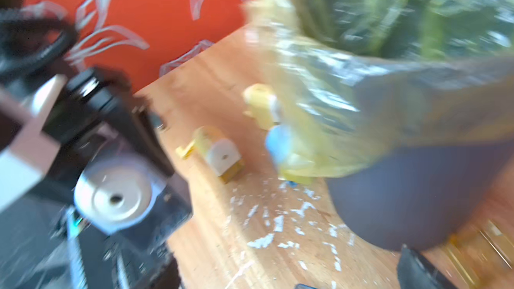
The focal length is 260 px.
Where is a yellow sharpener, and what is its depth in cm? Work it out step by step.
Location: (214, 146)
Edges: (192, 136), (234, 175)
Size in the image = √((234 - 192)² + (175 - 136)²) = 57 px
Real size ≈ 9.3 cm
Depth = focal length · real size / size in the image = 260 · 9.3 / 57 = 42.4 cm
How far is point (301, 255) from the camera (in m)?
0.349
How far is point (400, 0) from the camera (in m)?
0.237
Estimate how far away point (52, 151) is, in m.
0.153
